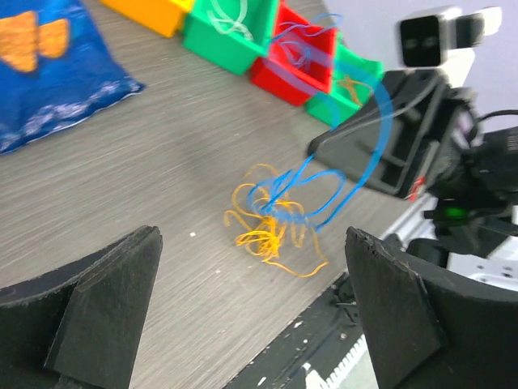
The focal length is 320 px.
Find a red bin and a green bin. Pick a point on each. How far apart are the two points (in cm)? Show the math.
Red bin: pixel (294, 83), depth ≈ 51.5 cm
Green bin: pixel (235, 53), depth ≈ 47.3 cm
Gap across the image ≈ 9.8 cm
Depth gap = 51.5 − 47.3 = 4.2 cm
Straight-line distance = √(gap across the image² + depth gap²) = √(9.8² + 4.2²) = 10.7 cm
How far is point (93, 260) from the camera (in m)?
0.098
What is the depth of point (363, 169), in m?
0.234
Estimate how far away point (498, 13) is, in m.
0.249
